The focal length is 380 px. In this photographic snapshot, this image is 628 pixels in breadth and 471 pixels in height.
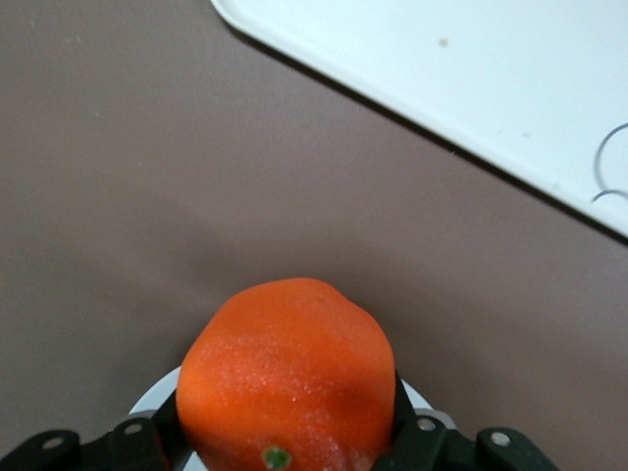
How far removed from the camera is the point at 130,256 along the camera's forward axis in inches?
9.38

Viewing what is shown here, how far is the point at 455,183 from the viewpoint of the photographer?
0.228 meters

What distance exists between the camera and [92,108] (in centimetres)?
22.1

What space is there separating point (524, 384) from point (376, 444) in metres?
0.186

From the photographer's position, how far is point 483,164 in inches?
8.89

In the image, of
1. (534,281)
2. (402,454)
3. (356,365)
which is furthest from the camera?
(534,281)

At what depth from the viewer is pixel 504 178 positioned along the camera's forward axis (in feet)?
0.746

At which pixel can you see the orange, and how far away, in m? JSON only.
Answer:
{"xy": [289, 378], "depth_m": 0.115}

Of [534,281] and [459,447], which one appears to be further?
[534,281]

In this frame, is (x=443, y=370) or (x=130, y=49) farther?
(x=443, y=370)

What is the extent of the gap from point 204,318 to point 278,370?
0.144 metres

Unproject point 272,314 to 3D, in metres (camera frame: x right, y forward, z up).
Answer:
(-0.016, 0.132, -0.026)

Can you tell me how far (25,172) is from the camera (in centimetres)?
22.8

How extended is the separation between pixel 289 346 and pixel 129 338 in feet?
0.574

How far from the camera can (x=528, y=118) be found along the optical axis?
0.220m

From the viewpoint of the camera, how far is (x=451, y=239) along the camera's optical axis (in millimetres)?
235

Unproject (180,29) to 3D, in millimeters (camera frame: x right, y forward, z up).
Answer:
(-78, 213, 119)

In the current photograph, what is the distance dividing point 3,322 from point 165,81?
189 millimetres
